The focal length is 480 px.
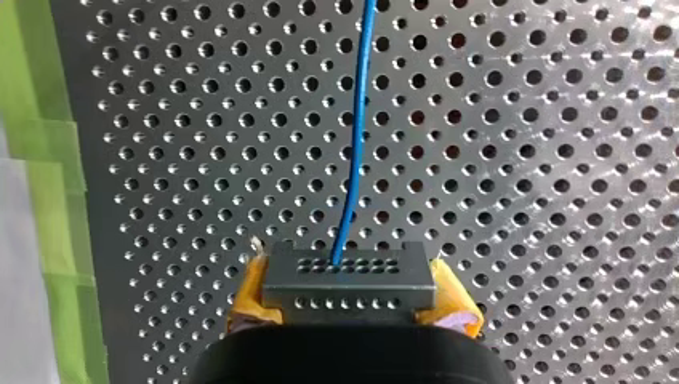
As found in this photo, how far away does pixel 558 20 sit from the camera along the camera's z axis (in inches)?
9.85

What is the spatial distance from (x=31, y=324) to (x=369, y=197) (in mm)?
274

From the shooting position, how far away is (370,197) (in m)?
0.291

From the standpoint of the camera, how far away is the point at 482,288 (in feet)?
0.978

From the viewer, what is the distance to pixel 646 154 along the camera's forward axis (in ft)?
0.863

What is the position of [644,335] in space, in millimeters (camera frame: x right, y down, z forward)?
(183, 79, 293)

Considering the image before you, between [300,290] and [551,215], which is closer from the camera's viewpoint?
[300,290]

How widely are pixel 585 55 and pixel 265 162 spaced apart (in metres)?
0.185

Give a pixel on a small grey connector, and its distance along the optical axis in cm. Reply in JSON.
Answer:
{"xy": [349, 272], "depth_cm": 12.0}

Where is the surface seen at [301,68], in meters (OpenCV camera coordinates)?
(-0.022, -0.078, 0.273)

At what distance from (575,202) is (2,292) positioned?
0.400 metres

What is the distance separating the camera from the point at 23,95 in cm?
30.3

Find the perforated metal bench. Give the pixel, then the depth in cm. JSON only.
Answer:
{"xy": [519, 160], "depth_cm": 27.2}

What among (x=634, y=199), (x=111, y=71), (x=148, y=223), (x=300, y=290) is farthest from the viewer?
(x=148, y=223)

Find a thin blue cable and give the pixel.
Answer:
(357, 120)

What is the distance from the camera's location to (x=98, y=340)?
1.159ft

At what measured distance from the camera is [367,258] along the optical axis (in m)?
0.123

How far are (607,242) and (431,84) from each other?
137 millimetres

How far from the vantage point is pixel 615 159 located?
0.264m

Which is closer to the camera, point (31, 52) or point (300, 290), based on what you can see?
point (300, 290)
